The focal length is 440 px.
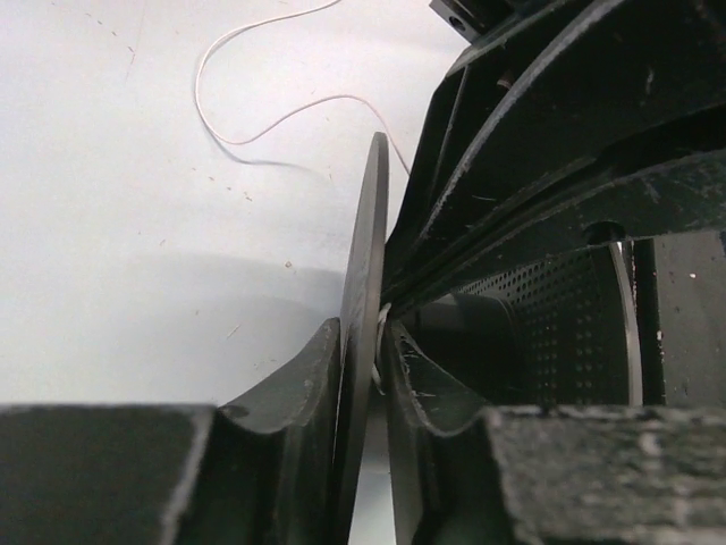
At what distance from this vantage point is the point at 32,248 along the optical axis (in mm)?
293

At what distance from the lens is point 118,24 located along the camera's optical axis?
34.5 cm

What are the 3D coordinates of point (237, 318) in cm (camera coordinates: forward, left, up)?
(29.4, 8.6, -2.8)

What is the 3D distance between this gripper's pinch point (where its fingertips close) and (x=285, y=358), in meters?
0.155

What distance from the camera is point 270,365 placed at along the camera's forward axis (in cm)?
28.9

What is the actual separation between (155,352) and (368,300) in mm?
231

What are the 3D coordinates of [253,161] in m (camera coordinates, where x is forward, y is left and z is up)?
(0.325, 0.083, 0.084)

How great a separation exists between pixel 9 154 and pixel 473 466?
0.390m

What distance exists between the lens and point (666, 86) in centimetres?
6.8

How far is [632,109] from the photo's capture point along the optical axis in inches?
2.92

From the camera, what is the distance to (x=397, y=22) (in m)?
0.373

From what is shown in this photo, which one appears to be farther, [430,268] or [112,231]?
[112,231]

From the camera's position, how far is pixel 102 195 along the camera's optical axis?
30.7cm

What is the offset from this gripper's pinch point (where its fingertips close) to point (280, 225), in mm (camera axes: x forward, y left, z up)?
(165, 59, 53)

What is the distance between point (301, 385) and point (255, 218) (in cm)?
24.1

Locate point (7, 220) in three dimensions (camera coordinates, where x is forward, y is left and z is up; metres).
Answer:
(0.296, 0.243, 0.037)

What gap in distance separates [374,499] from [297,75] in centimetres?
31.2

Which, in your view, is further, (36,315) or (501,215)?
(36,315)

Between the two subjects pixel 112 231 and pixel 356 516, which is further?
pixel 112 231

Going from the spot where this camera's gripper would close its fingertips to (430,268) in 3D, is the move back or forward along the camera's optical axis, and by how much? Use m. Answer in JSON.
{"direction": "back", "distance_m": 0.021}

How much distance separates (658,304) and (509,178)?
29.7cm

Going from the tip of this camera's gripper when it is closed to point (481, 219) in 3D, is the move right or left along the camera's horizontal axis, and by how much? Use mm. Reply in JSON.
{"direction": "right", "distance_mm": 31}

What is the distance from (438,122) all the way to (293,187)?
0.195m

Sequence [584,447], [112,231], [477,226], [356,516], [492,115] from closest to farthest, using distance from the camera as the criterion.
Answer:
[584,447] < [492,115] < [477,226] < [356,516] < [112,231]

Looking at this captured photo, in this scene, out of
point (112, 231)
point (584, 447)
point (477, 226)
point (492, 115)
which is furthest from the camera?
point (112, 231)

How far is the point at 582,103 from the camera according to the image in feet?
0.258

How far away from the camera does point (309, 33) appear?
0.361 metres
